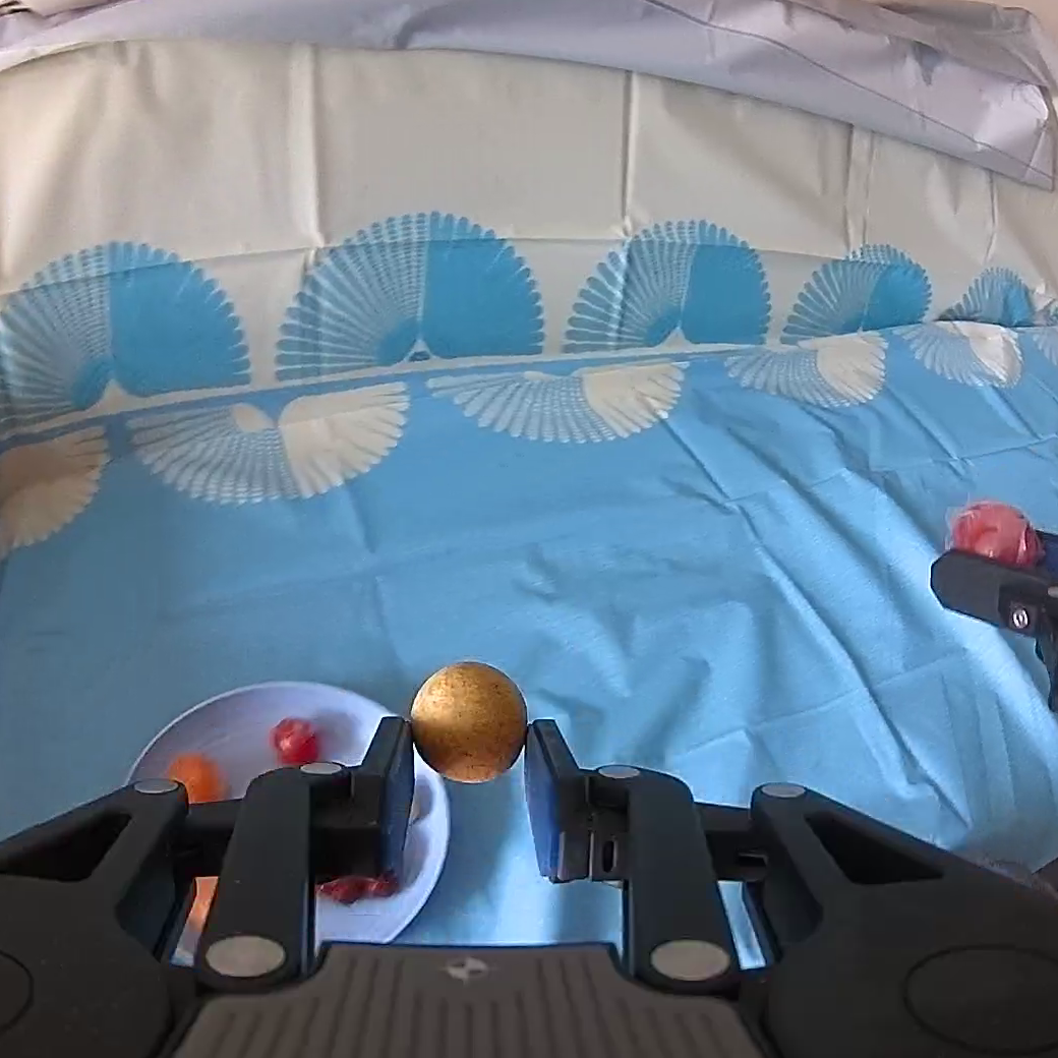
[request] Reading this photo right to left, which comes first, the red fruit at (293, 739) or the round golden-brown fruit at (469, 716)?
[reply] the round golden-brown fruit
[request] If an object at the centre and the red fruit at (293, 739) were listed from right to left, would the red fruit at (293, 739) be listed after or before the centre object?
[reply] after
